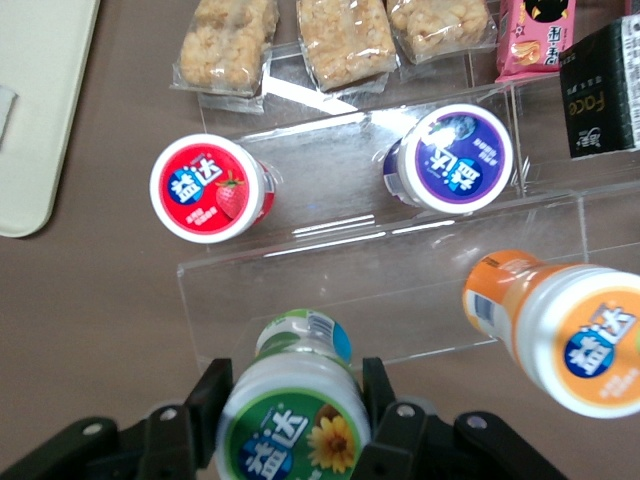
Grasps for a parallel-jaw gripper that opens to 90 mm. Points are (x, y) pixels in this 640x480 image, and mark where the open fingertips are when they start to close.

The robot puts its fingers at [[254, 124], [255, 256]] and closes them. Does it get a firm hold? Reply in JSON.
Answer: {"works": true}

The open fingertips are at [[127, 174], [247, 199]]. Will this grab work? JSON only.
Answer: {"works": false, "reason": "finger_hits_object"}

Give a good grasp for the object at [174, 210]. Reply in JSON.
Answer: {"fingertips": [[211, 255], [228, 124]]}

